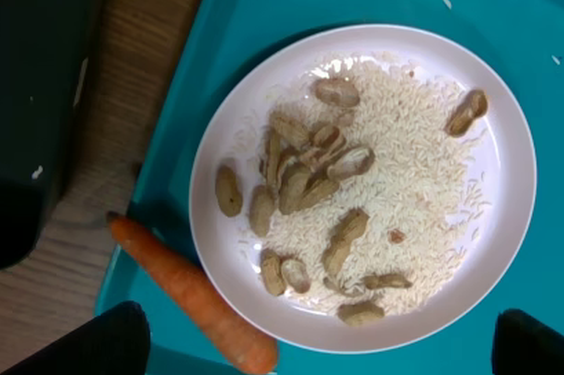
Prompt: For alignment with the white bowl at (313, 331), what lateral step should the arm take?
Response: 0.005 m to the left.

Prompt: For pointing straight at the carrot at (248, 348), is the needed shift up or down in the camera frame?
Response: Down.

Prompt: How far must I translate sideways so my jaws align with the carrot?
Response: 0.040 m to the left.

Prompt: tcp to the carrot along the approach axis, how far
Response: 0.106 m.

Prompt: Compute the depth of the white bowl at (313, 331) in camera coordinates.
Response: 0.263 m.

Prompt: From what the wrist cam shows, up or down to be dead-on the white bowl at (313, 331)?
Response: Down.

